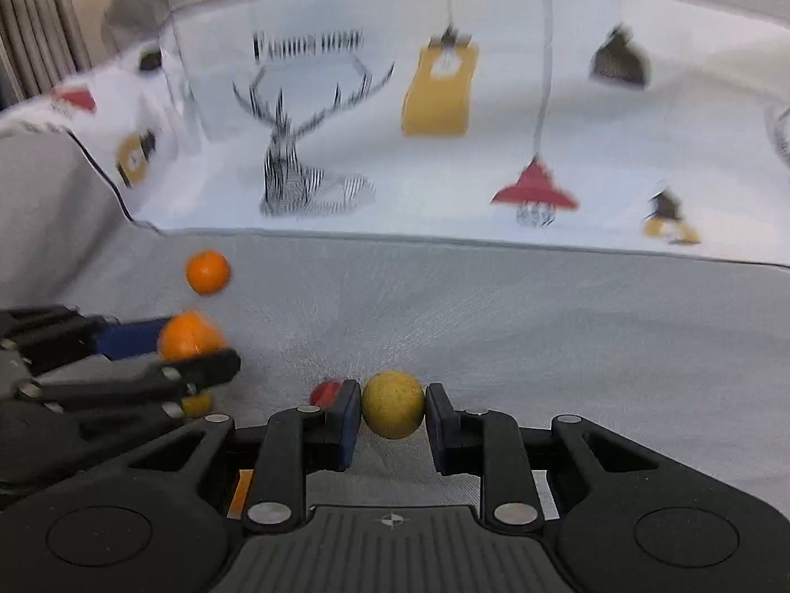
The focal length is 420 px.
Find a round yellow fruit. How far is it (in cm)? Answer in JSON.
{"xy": [393, 406], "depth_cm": 12.9}
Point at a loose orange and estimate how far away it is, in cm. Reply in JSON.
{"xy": [208, 271], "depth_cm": 32.5}
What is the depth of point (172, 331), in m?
0.18
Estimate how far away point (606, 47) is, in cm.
30.0
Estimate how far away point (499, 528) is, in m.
0.06
